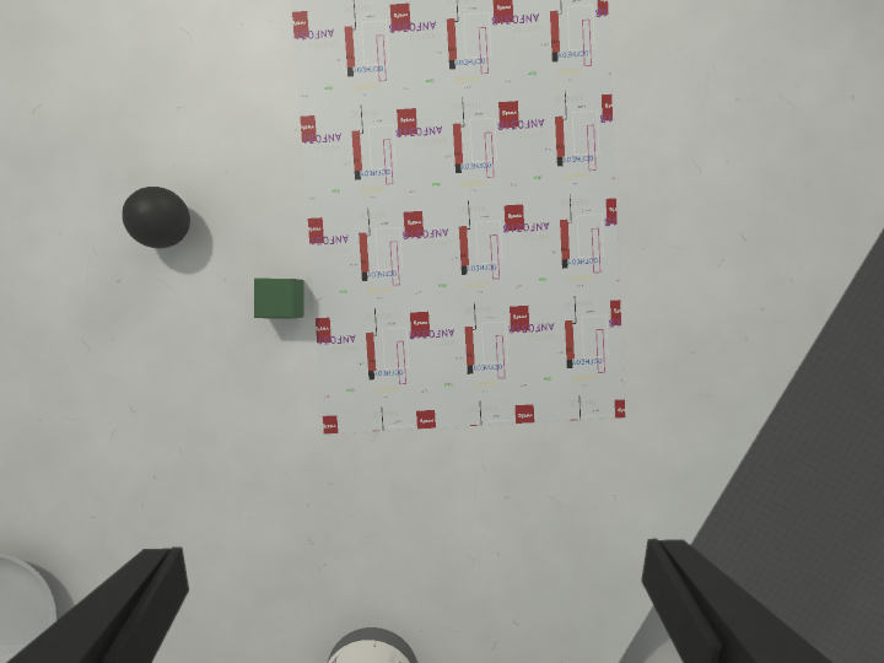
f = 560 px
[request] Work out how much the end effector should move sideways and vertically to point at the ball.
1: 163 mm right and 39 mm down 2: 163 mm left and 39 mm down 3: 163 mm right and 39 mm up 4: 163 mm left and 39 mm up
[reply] 4
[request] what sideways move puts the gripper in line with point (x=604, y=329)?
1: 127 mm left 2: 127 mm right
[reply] 2
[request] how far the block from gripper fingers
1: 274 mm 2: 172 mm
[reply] 1
